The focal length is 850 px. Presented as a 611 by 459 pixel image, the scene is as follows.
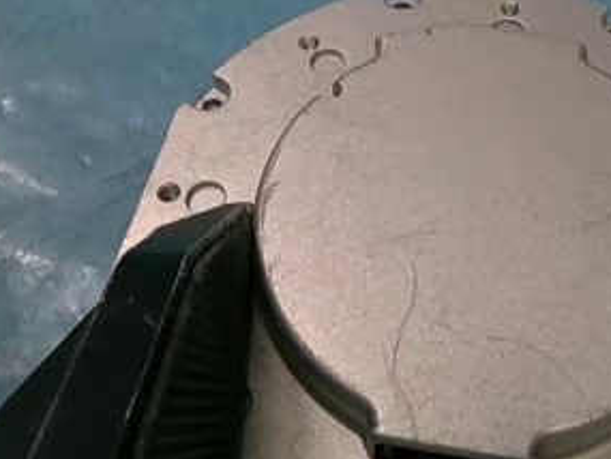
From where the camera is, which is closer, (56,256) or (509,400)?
(509,400)

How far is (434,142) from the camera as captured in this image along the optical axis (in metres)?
0.101

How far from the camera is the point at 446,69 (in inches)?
4.22

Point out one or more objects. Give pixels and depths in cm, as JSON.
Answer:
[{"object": "lid", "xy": [477, 243], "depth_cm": 9.2}]

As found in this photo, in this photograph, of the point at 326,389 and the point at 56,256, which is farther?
the point at 56,256

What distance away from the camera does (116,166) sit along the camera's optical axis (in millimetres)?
158

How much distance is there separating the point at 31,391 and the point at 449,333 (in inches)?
1.58

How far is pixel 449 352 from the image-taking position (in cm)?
8.6

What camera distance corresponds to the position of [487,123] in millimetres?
101

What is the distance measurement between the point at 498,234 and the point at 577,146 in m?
0.016

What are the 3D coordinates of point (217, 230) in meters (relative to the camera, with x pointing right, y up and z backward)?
(-0.009, 0.000, -0.092)

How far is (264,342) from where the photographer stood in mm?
97

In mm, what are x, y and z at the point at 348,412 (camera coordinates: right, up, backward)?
(5, -18, -88)

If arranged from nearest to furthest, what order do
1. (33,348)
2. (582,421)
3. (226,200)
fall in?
(582,421) < (226,200) < (33,348)

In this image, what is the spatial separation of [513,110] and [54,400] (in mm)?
62

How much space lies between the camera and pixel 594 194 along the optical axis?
3.74 inches

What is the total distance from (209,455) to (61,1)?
126 mm

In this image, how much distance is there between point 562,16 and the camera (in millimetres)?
117
